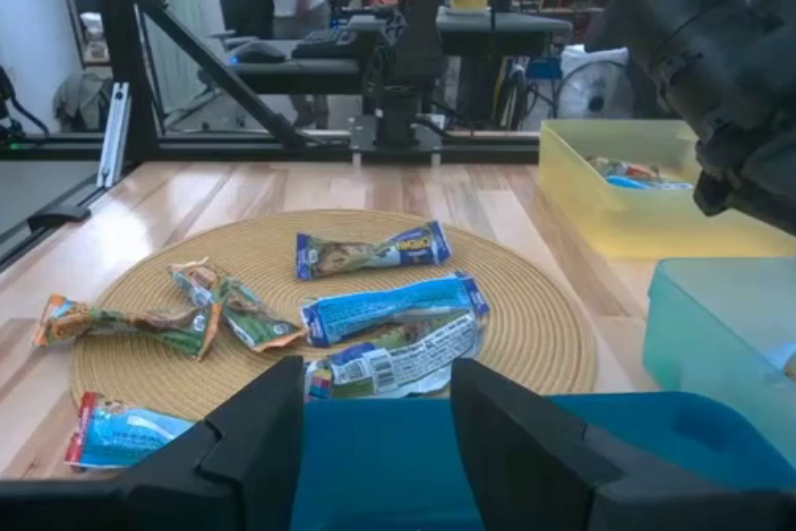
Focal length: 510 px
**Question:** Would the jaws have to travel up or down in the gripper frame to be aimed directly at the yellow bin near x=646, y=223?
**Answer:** Down.

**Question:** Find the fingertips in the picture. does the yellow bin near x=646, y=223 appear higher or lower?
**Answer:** Higher.

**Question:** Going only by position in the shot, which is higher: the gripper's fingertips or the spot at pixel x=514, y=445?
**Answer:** The gripper's fingertips.

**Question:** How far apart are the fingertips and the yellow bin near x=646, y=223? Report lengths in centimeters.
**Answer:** 43.9cm.

